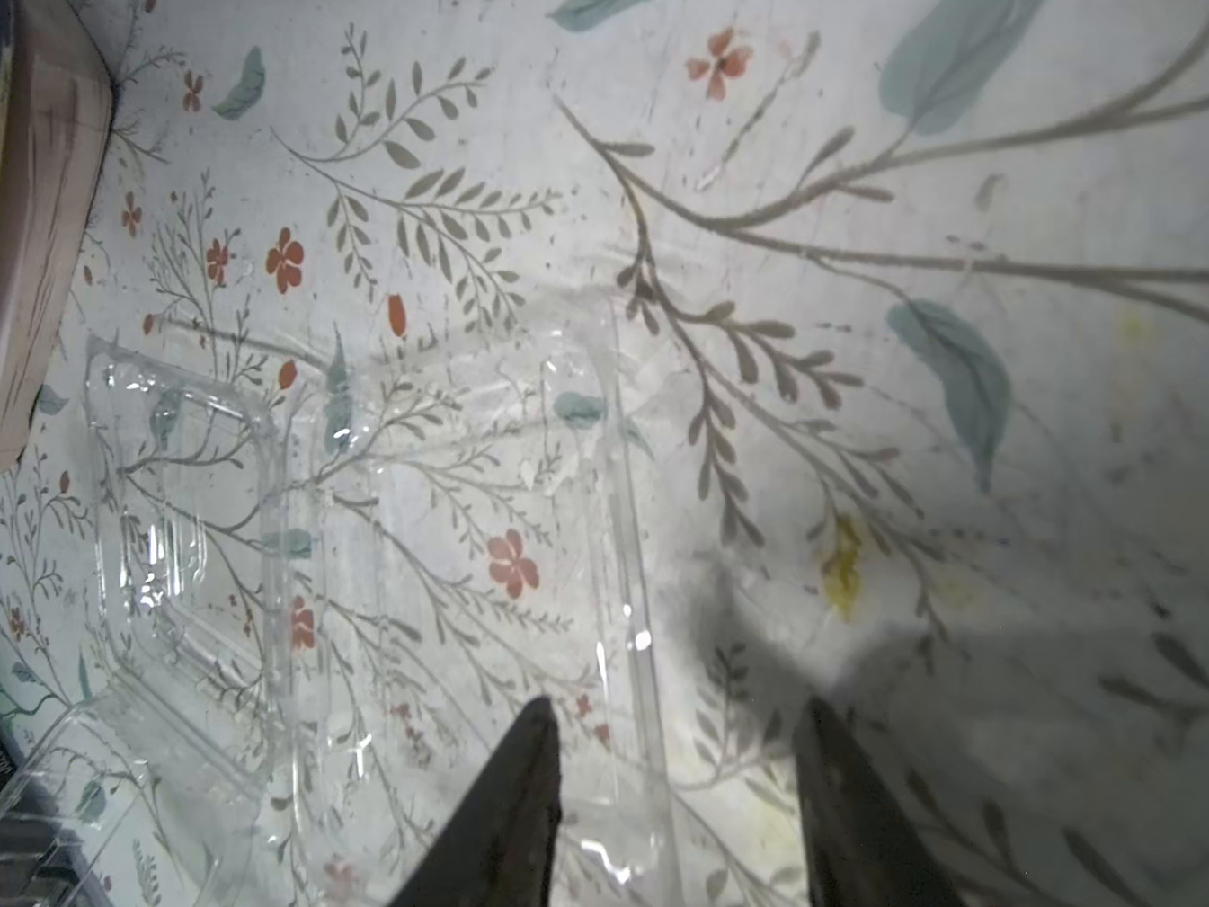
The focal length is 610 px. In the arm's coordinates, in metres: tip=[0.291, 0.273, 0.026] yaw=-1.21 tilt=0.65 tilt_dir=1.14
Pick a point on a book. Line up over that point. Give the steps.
Book: at (4, 187)
Where the gripper would land: (727, 691)
Gap right in the image ≈ -0.261 m
Gap up in the image ≈ 0.111 m
Image right, in the arm's axes = (cos(yaw), sin(yaw)) = (cos(-1.21), sin(-1.21)) = (0.353, -0.936)
Image up, in the arm's axes = (-sin(yaw), cos(yaw)) = (0.936, 0.353)
Move = gap right × image right + gap up × image up = -0.261 × (0.353, -0.936) + 0.111 × (0.936, 0.353) = (0.012, 0.283) m
Goal = tip + move = (0.291, 0.273) + (0.012, 0.283) = (0.303, 0.556) m
Distance to move = √(0.012² + 0.283²) = 0.283 m
Lined up before the move (within 0.02 m)? 0.283 ≥ 0.02, so no
